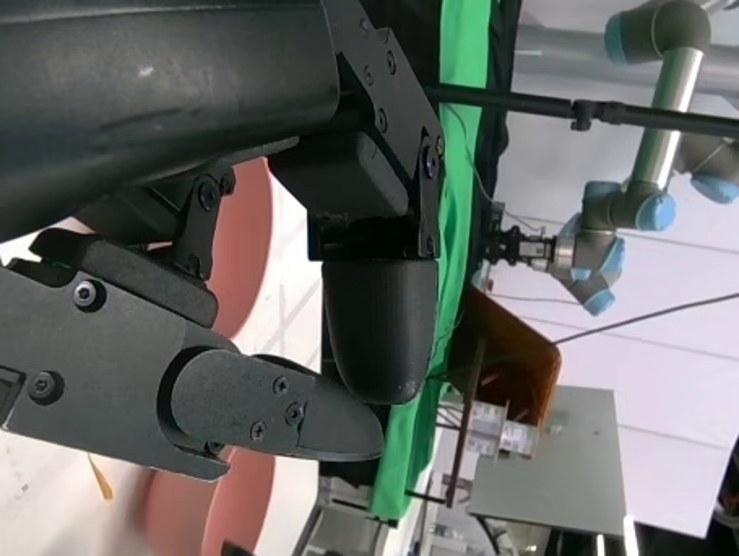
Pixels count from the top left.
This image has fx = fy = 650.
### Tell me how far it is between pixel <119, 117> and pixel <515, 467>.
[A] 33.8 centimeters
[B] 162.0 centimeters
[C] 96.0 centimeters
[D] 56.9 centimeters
B

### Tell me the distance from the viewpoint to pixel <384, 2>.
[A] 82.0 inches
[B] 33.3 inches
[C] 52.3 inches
B

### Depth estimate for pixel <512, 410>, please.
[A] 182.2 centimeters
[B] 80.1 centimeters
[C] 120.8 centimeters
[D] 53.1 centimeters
C

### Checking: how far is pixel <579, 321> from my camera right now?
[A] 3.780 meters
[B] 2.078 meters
B

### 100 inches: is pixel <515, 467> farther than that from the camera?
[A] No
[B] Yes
A

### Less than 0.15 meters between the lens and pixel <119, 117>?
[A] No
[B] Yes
B

